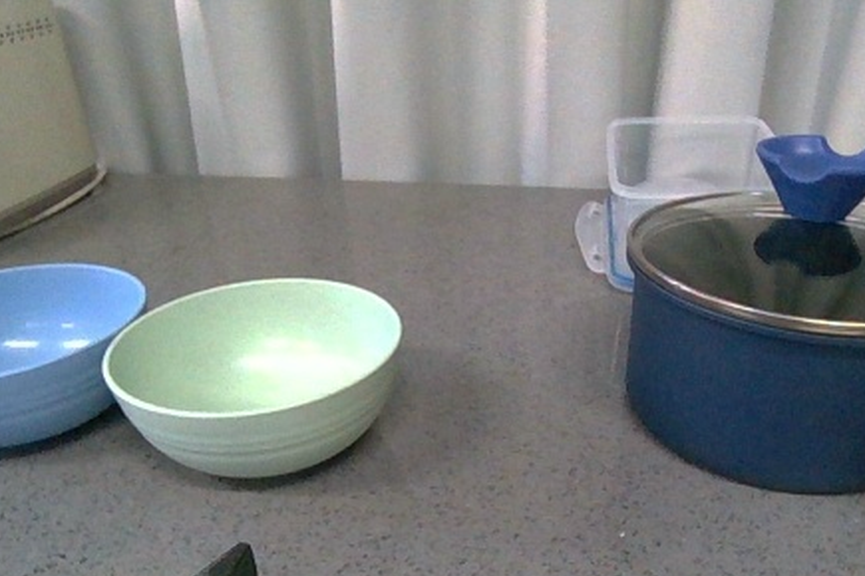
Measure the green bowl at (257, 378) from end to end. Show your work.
Actual size ≈ 12.7 cm
Edges: (104, 377), (394, 377)
Size in the image = 394 − 104 = 290 px
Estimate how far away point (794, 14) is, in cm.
68.8
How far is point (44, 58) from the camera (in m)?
0.694
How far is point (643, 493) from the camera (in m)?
0.365
